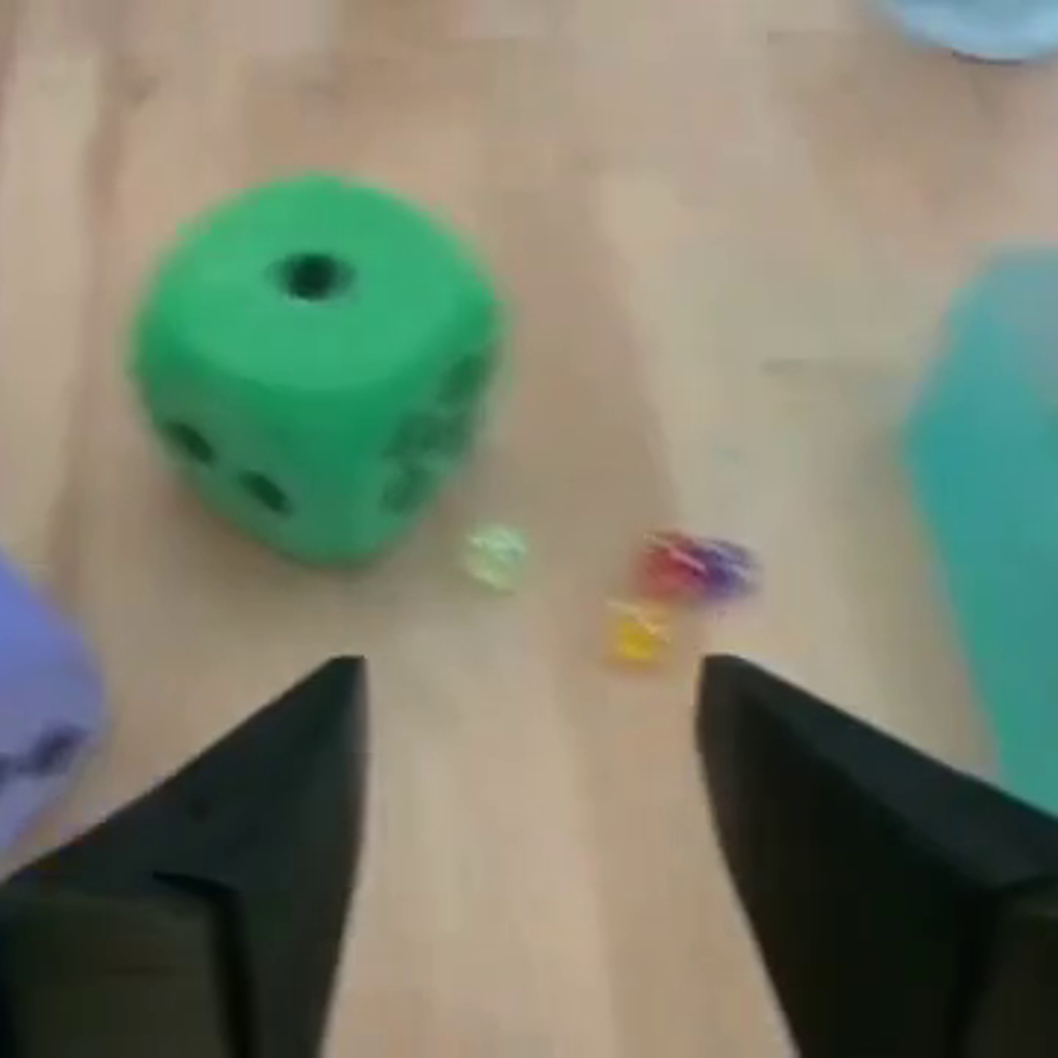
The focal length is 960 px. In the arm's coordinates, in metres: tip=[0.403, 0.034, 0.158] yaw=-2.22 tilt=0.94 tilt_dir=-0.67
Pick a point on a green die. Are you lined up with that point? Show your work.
Green die: at (312, 368)
Going straight down, the gripper lands at: (470, 945)
Error right in the image ≈ -0.040 m
Error up in the image ≈ 0.116 m
Image right, in the arm's axes = (cos(yaw), sin(yaw)) = (cos(-2.22), sin(-2.22)) = (-0.605, -0.797)
Image up, in the arm's axes = (-sin(yaw), cos(yaw)) = (0.797, -0.605)
Move = error right × image right + error up × image up = -0.040 × (-0.605, -0.797) + 0.116 × (0.797, -0.605) = (0.117, -0.038) m
Goal = tip + move = (0.403, 0.034) + (0.117, -0.038) = (0.520, -0.004) m
Length of the move = √(0.117² + (-0.038)²) = 0.123 m
Lined up (within 0.02 m)? 0.123 ≥ 0.02, so no
